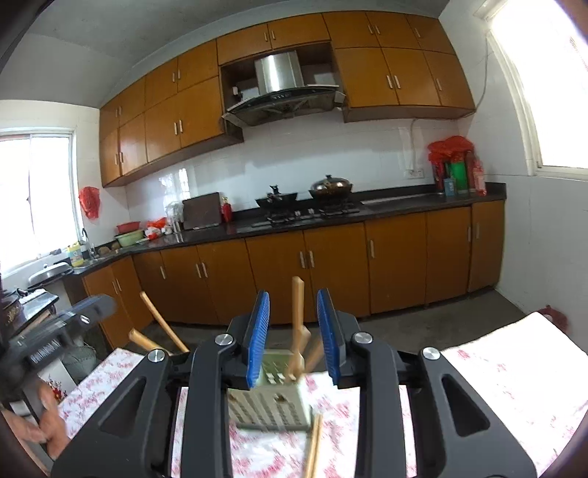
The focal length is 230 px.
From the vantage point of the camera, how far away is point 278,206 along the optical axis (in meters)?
1.567

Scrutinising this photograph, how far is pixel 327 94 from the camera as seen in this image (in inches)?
52.08

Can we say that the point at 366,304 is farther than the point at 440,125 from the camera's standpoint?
No

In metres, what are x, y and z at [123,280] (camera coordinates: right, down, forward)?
(-1.433, 0.353, 1.491)

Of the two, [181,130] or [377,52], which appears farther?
[181,130]

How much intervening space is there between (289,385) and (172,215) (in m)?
2.171

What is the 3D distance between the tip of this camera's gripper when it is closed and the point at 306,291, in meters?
1.382

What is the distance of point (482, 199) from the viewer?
115.6cm

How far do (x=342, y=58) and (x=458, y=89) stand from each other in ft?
3.191

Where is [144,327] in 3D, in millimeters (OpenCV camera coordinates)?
(-1347, 801, 1612)

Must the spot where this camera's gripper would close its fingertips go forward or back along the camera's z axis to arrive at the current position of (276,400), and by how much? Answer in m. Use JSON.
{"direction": "forward", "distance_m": 0.113}

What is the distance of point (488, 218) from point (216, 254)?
1957mm

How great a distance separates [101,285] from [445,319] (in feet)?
8.261

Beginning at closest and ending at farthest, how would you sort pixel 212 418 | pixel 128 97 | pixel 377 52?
pixel 212 418, pixel 377 52, pixel 128 97

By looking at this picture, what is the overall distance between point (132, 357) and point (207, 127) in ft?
5.218

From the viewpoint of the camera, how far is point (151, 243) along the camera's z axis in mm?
1746

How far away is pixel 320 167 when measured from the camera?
182.4cm

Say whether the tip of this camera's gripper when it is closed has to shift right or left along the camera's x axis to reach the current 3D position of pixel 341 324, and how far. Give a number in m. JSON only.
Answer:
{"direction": "right", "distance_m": 0.018}

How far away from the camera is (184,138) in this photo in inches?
60.56

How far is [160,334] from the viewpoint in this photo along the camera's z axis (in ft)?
5.236

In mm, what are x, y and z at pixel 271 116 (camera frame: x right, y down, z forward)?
(-178, -983, 1626)

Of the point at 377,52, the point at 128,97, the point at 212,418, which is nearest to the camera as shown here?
the point at 212,418

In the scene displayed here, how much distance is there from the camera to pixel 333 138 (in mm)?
1757

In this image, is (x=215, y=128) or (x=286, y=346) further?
(x=215, y=128)

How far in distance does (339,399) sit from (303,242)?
1104 mm

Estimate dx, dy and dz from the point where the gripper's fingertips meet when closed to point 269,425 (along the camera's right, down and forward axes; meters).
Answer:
(-0.039, 0.260, 0.138)

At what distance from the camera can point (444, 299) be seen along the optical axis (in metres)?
1.428
